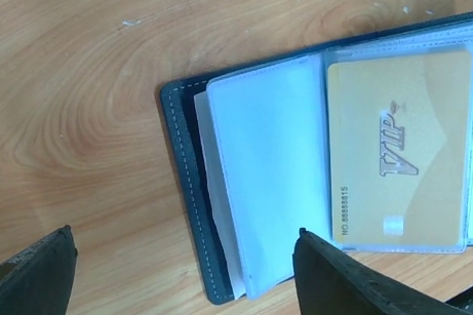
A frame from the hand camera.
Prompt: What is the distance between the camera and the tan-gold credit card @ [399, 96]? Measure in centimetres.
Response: Maybe 18.4 cm.

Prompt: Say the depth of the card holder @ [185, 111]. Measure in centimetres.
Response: 18.2 cm from the camera.

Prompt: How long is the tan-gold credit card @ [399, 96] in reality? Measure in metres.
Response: Roughly 0.085 m at its longest.

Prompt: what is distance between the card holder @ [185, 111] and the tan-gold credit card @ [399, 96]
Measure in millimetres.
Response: They're about 90 mm apart.

